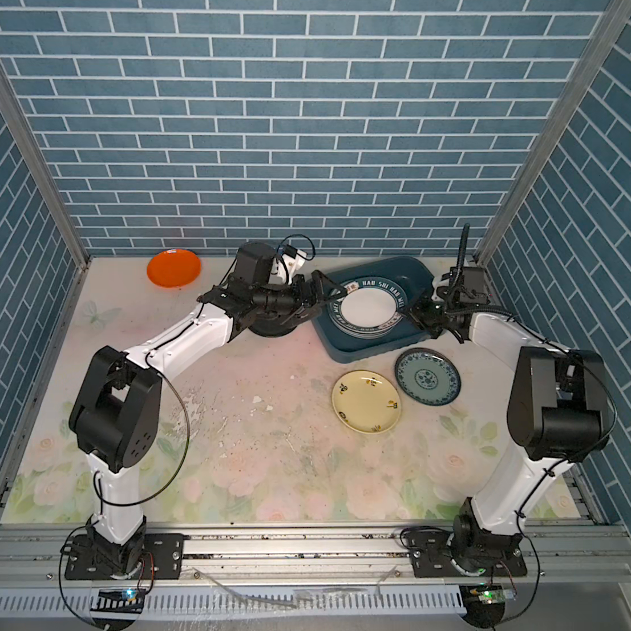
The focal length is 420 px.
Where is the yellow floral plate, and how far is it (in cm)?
(363, 401), 95.4 cm
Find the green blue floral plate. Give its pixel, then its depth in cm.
(430, 377), 99.0 cm
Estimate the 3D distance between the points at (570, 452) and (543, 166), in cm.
76.8
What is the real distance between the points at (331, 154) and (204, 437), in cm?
71.9
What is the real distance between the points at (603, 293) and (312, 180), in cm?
67.2
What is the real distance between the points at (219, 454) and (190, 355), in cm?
38.0
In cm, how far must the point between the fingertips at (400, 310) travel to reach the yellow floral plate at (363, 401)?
23.4
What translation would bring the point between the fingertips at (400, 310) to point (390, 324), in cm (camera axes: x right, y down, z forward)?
-3.1, 3.2, -2.6
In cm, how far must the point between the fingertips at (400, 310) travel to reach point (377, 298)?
9.9
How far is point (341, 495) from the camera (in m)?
0.825
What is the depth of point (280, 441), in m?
0.895
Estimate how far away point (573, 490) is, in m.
0.842
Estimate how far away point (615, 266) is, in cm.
79.7
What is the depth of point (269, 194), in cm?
111.7
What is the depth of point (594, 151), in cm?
86.3
